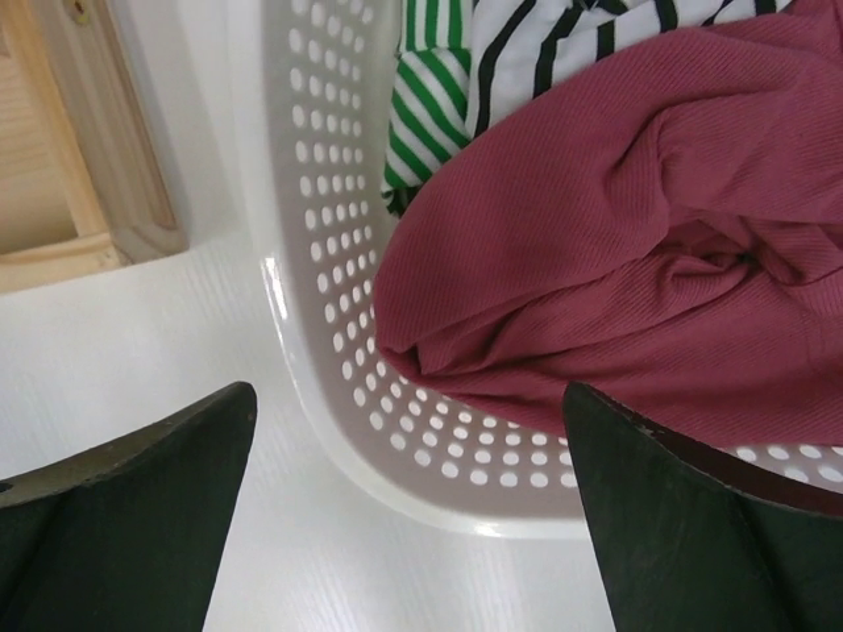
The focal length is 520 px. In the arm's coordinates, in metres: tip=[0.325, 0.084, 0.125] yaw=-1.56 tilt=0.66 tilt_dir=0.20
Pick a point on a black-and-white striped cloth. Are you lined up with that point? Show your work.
Black-and-white striped cloth: at (531, 45)
Where the gripper would land if lowered straight down: (424, 354)
Gap right in the picture ≈ 0.033 m
Gap up in the picture ≈ 0.101 m
Picture right, in the arm's axes = (cos(yaw), sin(yaw)) = (cos(-1.56), sin(-1.56)) = (0.011, -1.000)
Picture up, in the arm's axes = (-sin(yaw), cos(yaw)) = (1.000, 0.011)
Move = gap right × picture right + gap up × picture up = 0.033 × (0.011, -1.000) + 0.101 × (1.000, 0.011) = (0.101, -0.032) m
Target = tip + move = (0.325, 0.084) + (0.101, -0.032) = (0.426, 0.052) m
Distance to move = √(0.101² + (-0.032)²) = 0.106 m
Lined up (within 0.02 m)? 0.106 ≥ 0.02, so no
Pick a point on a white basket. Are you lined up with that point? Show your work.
White basket: at (457, 468)
Where the gripper would land if lowered straight down: (424, 354)
Gap right in the picture ≈ 0.012 m
Gap up in the picture ≈ -0.050 m
Picture right, in the arm's axes = (cos(yaw), sin(yaw)) = (cos(-1.56), sin(-1.56)) = (0.011, -1.000)
Picture up, in the arm's axes = (-sin(yaw), cos(yaw)) = (1.000, 0.011)
Move = gap right × picture right + gap up × picture up = 0.012 × (0.011, -1.000) + (-0.050) × (1.000, 0.011) = (-0.050, -0.013) m
Target = tip + move = (0.325, 0.084) + (-0.050, -0.013) = (0.275, 0.071) m
Distance to move = √((-0.050)² + (-0.013)²) = 0.052 m
Lined up (within 0.02 m)? 0.052 ≥ 0.02, so no
